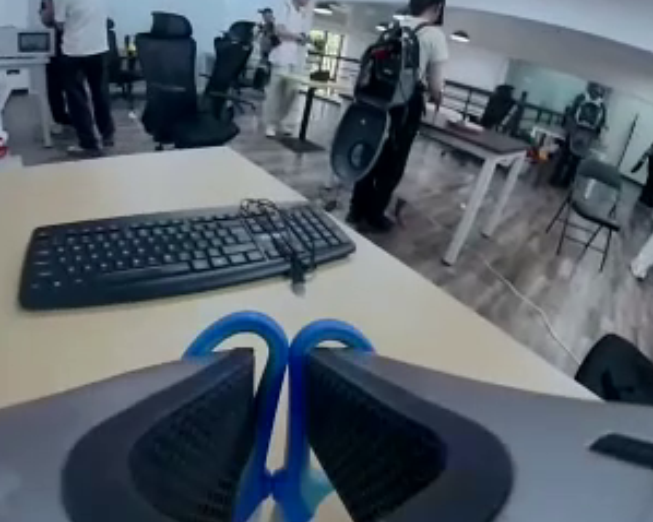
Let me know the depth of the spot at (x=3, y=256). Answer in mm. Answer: 305 millimeters
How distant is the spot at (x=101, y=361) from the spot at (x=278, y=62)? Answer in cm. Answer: 334.1 centimeters
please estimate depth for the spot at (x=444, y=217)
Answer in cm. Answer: 268.0 centimeters
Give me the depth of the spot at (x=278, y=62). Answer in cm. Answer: 287.5 centimeters
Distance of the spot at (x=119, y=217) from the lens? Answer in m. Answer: 0.402 meters
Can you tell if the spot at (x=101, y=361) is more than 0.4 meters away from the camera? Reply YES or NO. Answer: NO
